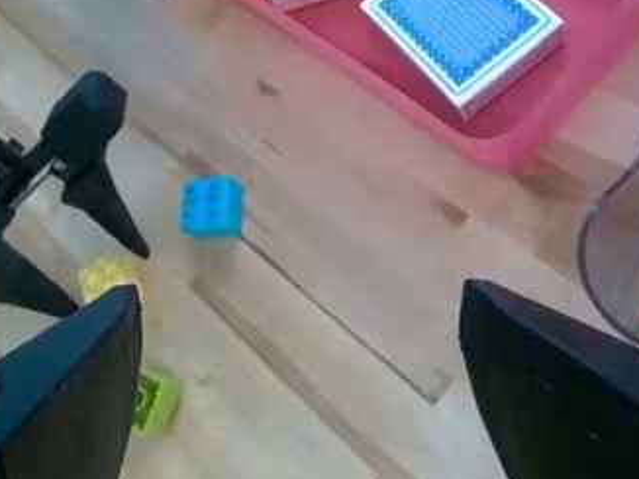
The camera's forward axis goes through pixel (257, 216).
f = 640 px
Query: If the gripper had to move its fingertip point to the blue square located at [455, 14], what x, y, z displacement in meters along the camera axes (x right, y down, z forward) would that be?
Result: (0.098, -0.123, 0.233)
